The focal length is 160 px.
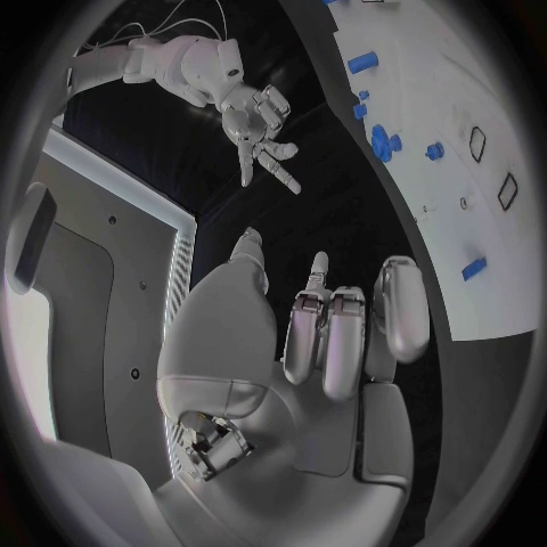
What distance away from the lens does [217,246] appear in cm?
113.2

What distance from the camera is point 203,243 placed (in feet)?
4.459

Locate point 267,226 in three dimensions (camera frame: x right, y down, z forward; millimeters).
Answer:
(-35, -188, 774)

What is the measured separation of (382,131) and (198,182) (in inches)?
59.86

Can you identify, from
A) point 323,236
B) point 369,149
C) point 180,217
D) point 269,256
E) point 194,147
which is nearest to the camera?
point 369,149

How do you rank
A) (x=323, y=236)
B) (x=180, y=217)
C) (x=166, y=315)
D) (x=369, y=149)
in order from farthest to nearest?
(x=180, y=217)
(x=166, y=315)
(x=323, y=236)
(x=369, y=149)

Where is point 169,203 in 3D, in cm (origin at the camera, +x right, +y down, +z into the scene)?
(-120.3, -63.2, 147.0)

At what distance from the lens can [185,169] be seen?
1156 mm

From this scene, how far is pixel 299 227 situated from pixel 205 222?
3.727 feet

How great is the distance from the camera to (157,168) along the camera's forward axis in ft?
3.638

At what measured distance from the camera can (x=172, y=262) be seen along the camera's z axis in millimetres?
1406

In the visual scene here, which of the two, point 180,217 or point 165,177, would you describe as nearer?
point 165,177

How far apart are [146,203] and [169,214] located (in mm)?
286

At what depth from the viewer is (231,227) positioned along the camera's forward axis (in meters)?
1.029

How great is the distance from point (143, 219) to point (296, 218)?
1.596 m

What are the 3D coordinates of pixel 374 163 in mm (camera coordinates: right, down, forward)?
(265, -230, 320)

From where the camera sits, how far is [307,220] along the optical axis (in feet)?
1.985

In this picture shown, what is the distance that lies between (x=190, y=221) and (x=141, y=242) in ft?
2.002

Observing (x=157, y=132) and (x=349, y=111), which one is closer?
(x=349, y=111)

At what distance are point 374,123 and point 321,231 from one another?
1.176ft

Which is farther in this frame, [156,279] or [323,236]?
[156,279]

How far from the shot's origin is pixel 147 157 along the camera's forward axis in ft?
3.255

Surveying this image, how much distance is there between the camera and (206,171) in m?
1.187
